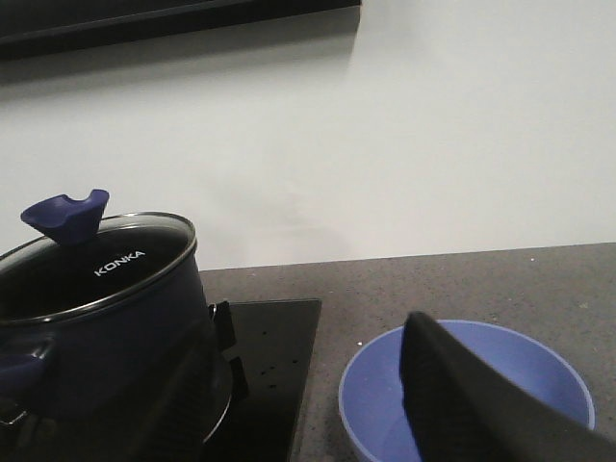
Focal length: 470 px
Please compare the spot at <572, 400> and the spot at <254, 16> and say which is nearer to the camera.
Should be the spot at <572, 400>.

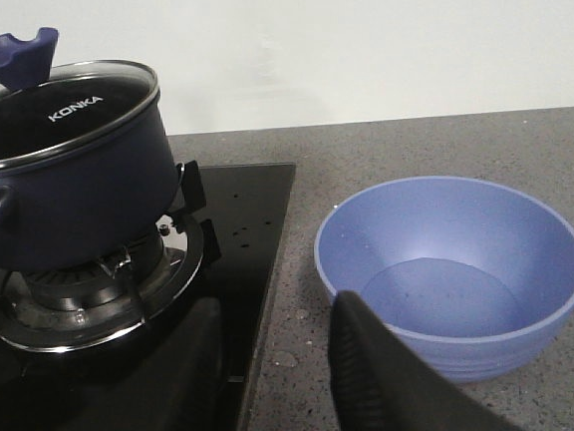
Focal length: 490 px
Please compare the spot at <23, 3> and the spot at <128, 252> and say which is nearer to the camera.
Should be the spot at <128, 252>.

